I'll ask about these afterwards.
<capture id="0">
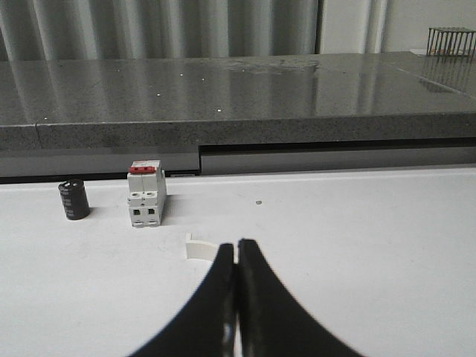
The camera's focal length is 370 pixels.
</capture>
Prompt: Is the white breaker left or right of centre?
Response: left

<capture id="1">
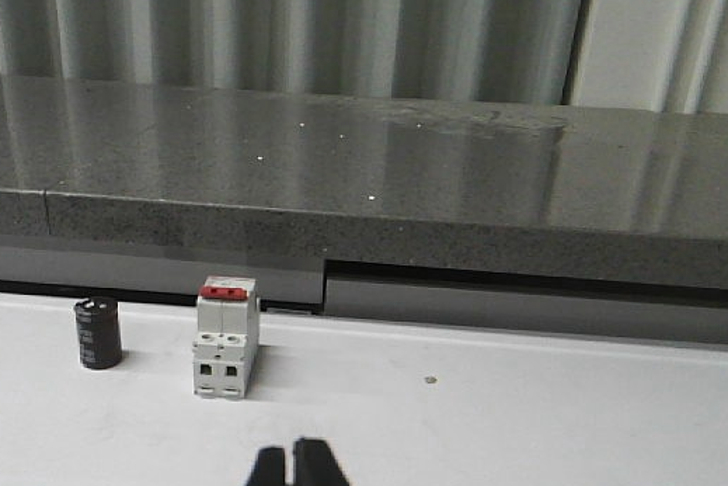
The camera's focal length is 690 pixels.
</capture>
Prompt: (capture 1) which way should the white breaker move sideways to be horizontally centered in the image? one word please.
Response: right

